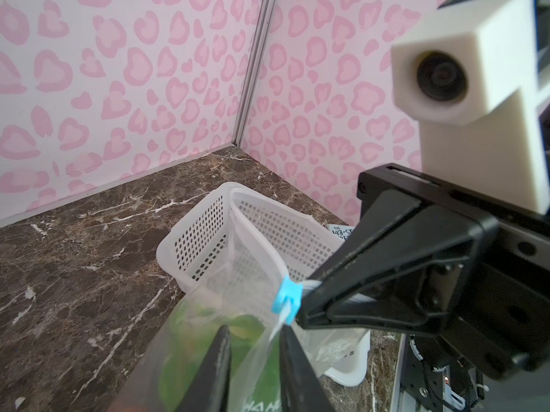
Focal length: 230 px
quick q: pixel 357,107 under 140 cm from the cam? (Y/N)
Y
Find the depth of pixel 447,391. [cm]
46.9 cm
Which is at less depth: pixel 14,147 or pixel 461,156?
pixel 461,156
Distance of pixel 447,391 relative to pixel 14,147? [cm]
90.3 cm
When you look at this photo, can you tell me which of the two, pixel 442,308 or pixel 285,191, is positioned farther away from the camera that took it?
pixel 285,191
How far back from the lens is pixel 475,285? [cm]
12.2 cm
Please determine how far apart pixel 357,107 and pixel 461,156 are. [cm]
65.0 cm
